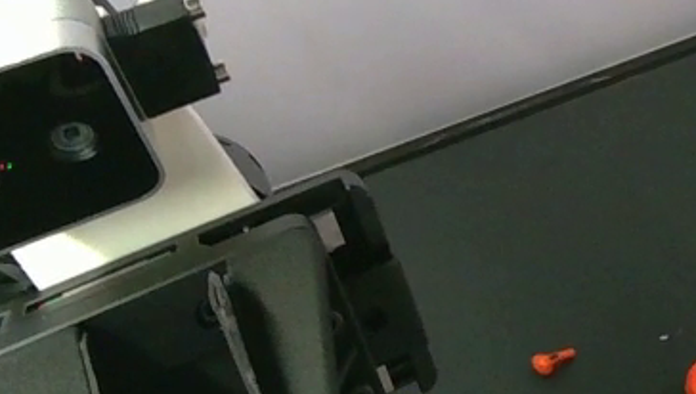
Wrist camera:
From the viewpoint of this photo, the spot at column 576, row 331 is 24.9 inches away.
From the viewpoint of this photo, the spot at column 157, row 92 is 7.1 inches away.
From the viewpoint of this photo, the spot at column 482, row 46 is 32.9 inches away.
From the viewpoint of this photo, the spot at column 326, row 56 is 30.9 inches away.
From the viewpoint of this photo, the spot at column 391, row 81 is 32.5 inches away.
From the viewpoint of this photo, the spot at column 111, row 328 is 7.5 inches away.
